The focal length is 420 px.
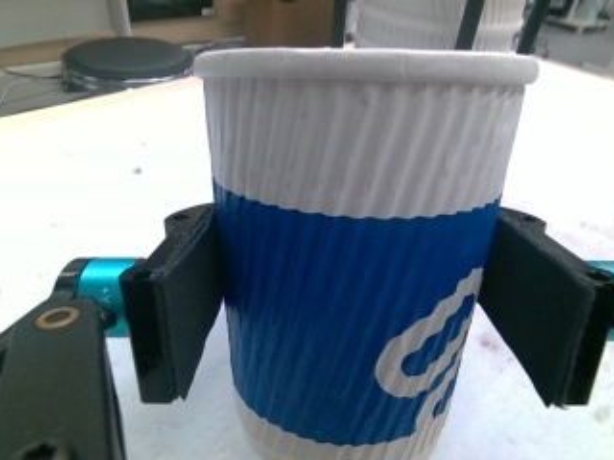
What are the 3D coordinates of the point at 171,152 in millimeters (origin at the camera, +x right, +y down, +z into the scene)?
(-87, -50, 269)

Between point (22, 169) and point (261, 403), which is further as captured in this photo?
point (22, 169)

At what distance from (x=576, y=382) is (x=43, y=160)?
281 millimetres

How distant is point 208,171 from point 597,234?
0.231 meters

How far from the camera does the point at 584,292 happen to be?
2.66 inches

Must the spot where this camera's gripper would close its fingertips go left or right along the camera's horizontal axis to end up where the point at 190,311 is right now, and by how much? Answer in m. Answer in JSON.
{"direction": "left", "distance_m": 0.033}

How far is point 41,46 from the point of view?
2.021 metres

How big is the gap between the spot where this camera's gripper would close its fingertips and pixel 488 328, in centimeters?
9.5

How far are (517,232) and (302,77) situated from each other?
0.184 feet

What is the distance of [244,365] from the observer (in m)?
0.092

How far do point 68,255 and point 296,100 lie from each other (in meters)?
0.165

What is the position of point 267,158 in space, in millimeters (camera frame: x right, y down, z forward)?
(-7, -12, 70)

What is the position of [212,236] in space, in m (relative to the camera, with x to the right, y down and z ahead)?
(-0.021, 0.001, 0.091)

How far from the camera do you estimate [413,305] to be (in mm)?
74

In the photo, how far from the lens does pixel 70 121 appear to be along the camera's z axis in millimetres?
290

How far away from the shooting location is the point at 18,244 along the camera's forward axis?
191 millimetres

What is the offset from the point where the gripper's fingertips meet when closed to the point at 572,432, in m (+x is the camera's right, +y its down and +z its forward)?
(0.081, 0.062, 0.028)

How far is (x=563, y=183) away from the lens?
0.919 ft

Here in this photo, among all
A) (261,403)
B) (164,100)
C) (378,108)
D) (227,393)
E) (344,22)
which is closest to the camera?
(378,108)

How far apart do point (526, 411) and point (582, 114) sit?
1.148 ft

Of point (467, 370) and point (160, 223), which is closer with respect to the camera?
point (467, 370)

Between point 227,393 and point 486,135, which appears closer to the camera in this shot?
point 486,135

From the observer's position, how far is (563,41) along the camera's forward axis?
11.989 ft

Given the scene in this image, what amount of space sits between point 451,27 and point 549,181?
162mm

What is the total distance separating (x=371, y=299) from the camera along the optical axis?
2.85 inches

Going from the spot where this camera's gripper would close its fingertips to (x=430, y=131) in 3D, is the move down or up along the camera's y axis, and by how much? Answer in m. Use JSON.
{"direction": "up", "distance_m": 0.022}

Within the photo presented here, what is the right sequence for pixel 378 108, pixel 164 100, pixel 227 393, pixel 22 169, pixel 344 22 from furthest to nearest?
pixel 164 100 > pixel 22 169 > pixel 344 22 > pixel 227 393 > pixel 378 108
